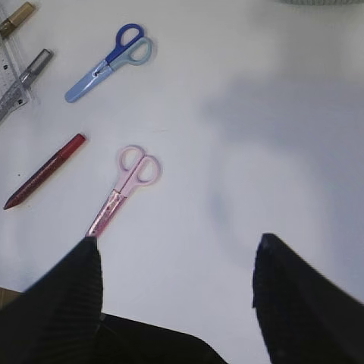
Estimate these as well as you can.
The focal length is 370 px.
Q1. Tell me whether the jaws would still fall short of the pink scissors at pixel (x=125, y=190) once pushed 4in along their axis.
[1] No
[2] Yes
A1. 2

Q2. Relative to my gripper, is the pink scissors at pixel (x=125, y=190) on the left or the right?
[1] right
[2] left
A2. 2

